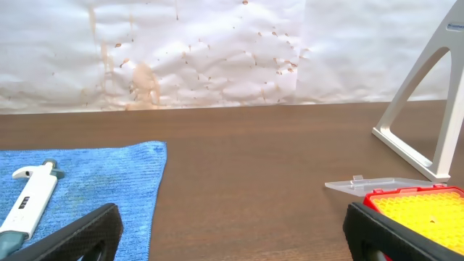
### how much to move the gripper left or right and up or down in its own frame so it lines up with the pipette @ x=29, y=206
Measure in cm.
You'd move 25.8 cm to the left and 14.2 cm down.

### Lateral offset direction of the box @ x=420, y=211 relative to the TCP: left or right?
Going by the photo, right.

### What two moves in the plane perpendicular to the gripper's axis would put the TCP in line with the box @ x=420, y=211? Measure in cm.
The in-plane displacement from the gripper axis to the box @ x=420, y=211 amounts to 20.3 cm to the right and 11.7 cm down.

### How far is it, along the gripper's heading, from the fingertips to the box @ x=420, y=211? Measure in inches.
5.1 in.

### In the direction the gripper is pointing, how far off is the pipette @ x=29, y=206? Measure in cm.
Around 13.2 cm forward.

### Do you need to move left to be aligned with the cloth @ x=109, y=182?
yes

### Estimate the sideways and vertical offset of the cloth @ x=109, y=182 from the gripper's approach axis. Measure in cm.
The sideways and vertical offset from the gripper's axis to the cloth @ x=109, y=182 is 19.7 cm to the left and 16.1 cm down.

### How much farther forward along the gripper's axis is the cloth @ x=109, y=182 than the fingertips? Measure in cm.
The cloth @ x=109, y=182: 20.8 cm.

